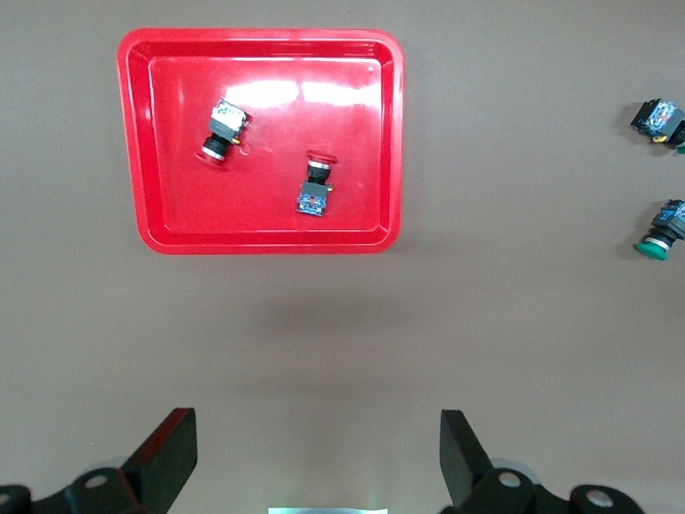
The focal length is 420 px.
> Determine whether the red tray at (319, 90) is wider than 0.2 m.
Yes
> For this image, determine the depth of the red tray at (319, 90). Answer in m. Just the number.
0.513
